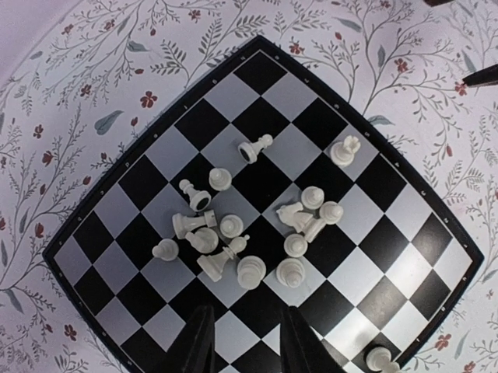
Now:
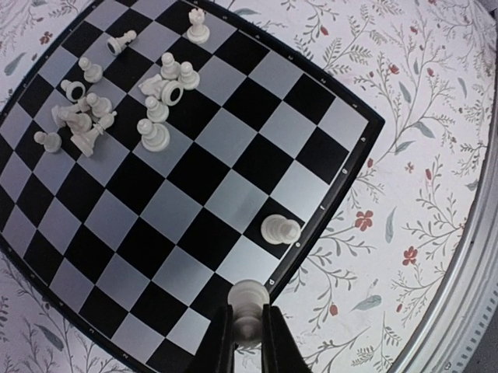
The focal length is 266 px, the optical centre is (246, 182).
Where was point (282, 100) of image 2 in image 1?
[410, 242]
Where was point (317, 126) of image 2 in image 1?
[432, 268]
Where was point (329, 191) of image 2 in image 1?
[427, 326]
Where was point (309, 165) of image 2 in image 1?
[417, 305]
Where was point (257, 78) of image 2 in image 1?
[392, 216]
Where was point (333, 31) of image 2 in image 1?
[456, 151]
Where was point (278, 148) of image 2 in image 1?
[397, 289]
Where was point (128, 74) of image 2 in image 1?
[262, 189]
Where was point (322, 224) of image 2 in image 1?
[413, 353]
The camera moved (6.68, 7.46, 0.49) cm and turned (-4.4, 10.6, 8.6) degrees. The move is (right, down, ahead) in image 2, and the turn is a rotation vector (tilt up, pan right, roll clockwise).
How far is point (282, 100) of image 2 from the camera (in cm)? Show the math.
Match in image 1: (410, 242)
Lens distortion: too large to triangulate
Estimated depth ≈ 18.7 cm
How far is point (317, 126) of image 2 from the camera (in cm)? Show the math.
Match in image 1: (432, 268)
Lens distortion: too large to triangulate
Estimated depth ≈ 18.7 cm
